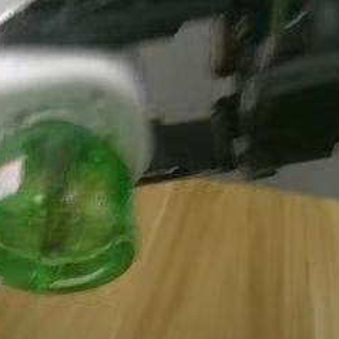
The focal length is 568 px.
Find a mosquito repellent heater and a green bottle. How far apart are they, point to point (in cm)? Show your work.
Mosquito repellent heater: at (46, 108), depth ~ 13.2 cm
Green bottle: at (56, 210), depth ~ 11.9 cm
Difference in the image plane ~ 2.3 cm
Depth difference = 13.2 - 11.9 = 1.3 cm
Total distance = sqrt(difference in the image plane**2 + depth difference**2) = sqrt(2.3**2 + 1.3**2) = 2.6 cm
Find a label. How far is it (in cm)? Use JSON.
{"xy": [2, 184], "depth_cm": 12.1}
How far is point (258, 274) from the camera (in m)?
0.48
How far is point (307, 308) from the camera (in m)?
0.43
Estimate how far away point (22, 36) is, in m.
0.13
